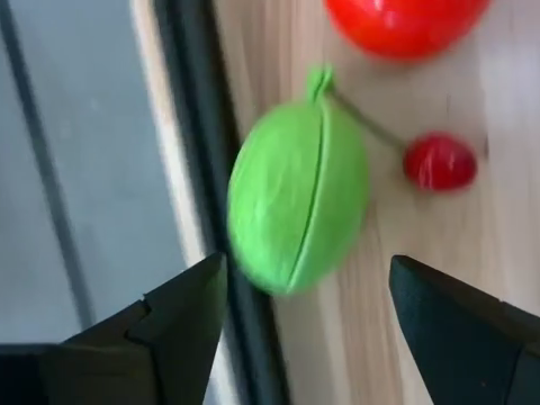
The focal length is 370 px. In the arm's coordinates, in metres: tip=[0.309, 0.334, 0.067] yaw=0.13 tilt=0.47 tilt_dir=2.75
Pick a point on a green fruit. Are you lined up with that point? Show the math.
Green fruit: pixel (299, 194)
Going straight down, the gripper lands at: (321, 260)
Gap right in the image ≈ -0.005 m
Gap up in the image ≈ 0.022 m
Image right, in the arm's axes = (cos(yaw), sin(yaw)) = (cos(0.13), sin(0.13)) = (0.992, 0.130)
Image up, in the arm's axes = (-sin(yaw), cos(yaw)) = (-0.130, 0.992)
Move = gap right * image right + gap up * image up = -0.005 * (0.992, 0.130) + 0.022 * (-0.130, 0.992) = (-0.008, 0.021) m
Target = tip + move = (0.309, 0.334) + (-0.008, 0.021) = (0.301, 0.355) m
Distance to move = sqrt((-0.008)^2 + 0.021^2) = 0.022 m
Lined up (within 0.02 m)? 0.022 >= 0.02, so no
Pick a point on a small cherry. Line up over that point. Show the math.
Small cherry: pixel (440, 161)
Going straight down, the gripper lands at: (321, 260)
Gap right in the image ≈ 0.034 m
Gap up in the image ≈ 0.032 m
Image right, in the arm's axes = (cos(yaw), sin(yaw)) = (cos(0.13), sin(0.13)) = (0.992, 0.130)
Image up, in the arm's axes = (-sin(yaw), cos(yaw)) = (-0.130, 0.992)
Move = gap right * image right + gap up * image up = 0.034 * (0.992, 0.130) + 0.032 * (-0.130, 0.992) = (0.030, 0.036) m
Target = tip + move = (0.309, 0.334) + (0.030, 0.036) = (0.339, 0.370) m
Distance to move = sqrt(0.030^2 + 0.036^2) = 0.047 m
Already lined up (within 0.02 m)? 0.047 >= 0.02, so no
